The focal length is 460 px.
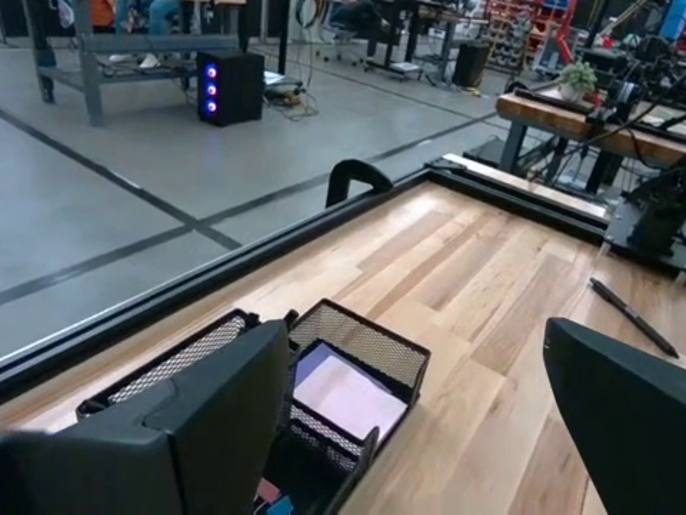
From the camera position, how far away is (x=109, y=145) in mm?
3026

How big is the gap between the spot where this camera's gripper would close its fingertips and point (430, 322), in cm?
38.0

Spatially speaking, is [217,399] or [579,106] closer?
[217,399]

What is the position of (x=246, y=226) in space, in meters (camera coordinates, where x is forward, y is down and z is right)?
(2.356, -0.153, -0.474)

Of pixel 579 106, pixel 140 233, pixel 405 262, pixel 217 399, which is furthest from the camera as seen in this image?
pixel 140 233

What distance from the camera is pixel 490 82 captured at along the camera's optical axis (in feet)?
17.55

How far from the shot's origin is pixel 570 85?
1.82 meters

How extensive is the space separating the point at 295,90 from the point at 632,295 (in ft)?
13.57

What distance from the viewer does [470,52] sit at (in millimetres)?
5153

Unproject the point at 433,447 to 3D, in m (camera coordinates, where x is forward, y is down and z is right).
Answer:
(0.347, 0.145, 0.070)

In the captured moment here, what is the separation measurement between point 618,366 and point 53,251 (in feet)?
7.50

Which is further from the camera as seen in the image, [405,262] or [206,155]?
[206,155]

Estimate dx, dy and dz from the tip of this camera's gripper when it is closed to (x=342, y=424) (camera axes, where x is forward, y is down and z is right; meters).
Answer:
(0.228, 0.101, -0.019)

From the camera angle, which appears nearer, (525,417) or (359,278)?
(525,417)

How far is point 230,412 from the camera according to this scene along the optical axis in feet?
0.24

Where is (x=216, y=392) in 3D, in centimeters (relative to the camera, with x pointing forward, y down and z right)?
(7.0, 2.0, -1.9)

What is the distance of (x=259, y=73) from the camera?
371.0cm

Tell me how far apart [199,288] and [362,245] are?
0.22 metres

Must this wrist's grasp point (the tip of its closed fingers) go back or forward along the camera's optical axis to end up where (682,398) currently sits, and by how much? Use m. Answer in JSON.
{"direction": "back", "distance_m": 0.045}

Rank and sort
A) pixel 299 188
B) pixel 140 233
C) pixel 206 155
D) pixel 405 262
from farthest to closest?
1. pixel 206 155
2. pixel 299 188
3. pixel 140 233
4. pixel 405 262

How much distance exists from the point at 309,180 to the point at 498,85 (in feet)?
11.30

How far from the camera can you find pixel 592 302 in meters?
0.55

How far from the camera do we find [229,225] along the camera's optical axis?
235.0 centimetres

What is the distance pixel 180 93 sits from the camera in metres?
4.21

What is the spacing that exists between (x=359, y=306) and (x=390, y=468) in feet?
0.61

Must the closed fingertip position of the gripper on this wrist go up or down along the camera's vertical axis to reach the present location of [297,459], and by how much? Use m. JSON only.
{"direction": "down", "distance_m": 0.117}

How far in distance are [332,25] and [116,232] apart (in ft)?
13.24
